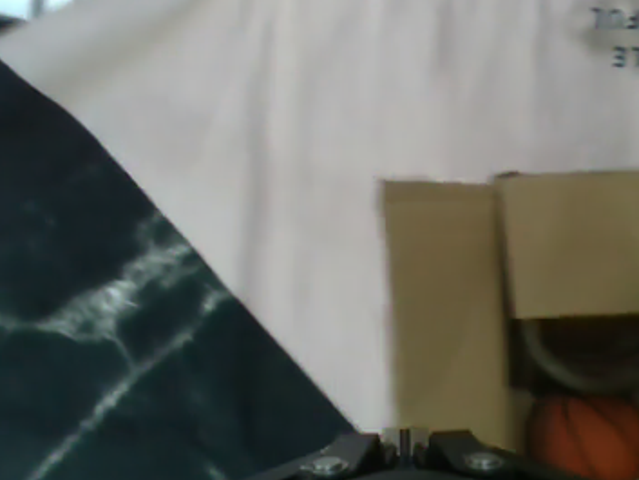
Question: Tell me how far it is between the spot at pixel (x=614, y=245) and the spot at pixel (x=382, y=64).
a. 204 millimeters
b. 66 millimeters
c. 116 millimeters
d. 360 millimeters
Answer: a. 204 millimeters

Question: Does the spot at pixel (x=390, y=229) lie beyond 130 millimeters of the camera?
a. No
b. Yes
Answer: b. Yes

Question: What is the distance between the spot at pixel (x=232, y=182) and the spot at pixel (x=390, y=229), measured point to point?
a. 50 millimeters
b. 100 millimeters
c. 201 millimeters
d. 25 millimeters
Answer: c. 201 millimeters

